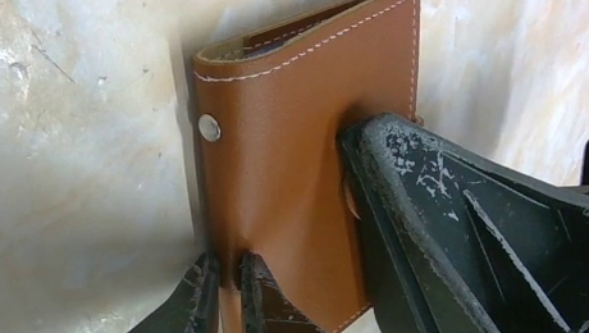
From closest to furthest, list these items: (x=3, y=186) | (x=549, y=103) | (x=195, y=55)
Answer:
1. (x=3, y=186)
2. (x=195, y=55)
3. (x=549, y=103)

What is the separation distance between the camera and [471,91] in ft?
0.803

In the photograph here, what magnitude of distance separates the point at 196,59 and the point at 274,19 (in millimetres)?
29

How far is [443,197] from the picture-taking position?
0.157m

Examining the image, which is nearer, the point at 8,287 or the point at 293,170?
the point at 8,287

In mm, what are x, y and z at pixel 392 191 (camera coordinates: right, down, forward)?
(25, 7, 148)

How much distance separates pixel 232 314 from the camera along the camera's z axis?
0.151 metres

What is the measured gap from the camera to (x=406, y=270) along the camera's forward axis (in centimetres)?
16.1

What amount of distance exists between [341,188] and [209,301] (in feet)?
0.180

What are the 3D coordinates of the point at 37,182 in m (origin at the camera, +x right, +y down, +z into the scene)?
(-0.050, 0.003, 0.103)

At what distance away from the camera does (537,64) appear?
295 millimetres

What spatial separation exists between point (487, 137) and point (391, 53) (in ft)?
0.449

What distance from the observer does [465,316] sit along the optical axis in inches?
5.87

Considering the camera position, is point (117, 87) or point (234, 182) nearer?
point (117, 87)

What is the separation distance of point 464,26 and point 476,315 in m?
0.116

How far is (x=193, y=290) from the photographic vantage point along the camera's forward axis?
12.0 centimetres

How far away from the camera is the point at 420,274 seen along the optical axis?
15.5cm

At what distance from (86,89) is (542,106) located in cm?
28.1

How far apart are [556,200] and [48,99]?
0.145m

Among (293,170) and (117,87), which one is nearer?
(117,87)

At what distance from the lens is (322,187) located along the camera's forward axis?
0.155m

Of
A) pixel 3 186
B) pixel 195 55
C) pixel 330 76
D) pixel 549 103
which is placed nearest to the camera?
pixel 3 186

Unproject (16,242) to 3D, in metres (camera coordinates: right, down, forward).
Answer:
(-0.055, 0.015, 0.103)
